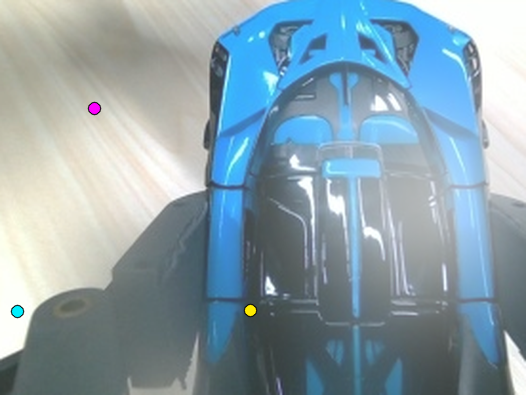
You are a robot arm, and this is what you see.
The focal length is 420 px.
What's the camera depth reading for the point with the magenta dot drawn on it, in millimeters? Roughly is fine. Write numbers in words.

Two hundred thirty-one millimetres

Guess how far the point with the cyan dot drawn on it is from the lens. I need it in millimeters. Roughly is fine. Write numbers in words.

One hundred ninety millimetres

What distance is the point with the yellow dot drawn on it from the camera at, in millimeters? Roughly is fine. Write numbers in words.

Eighty millimetres

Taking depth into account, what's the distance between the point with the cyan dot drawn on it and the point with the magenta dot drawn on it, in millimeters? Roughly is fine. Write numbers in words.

One hundred seven millimetres

